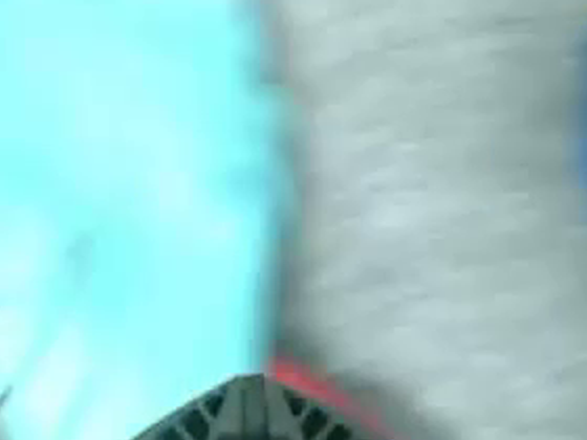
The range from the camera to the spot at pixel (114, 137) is 285 millimeters.
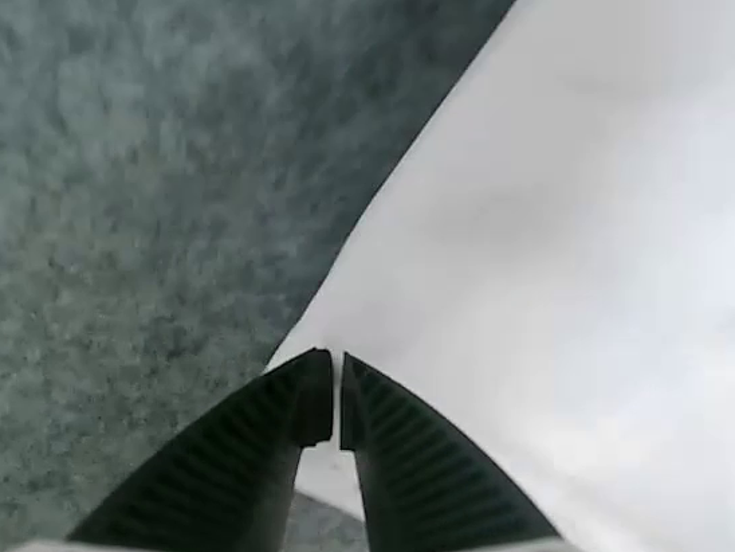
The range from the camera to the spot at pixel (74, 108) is 142 millimeters.
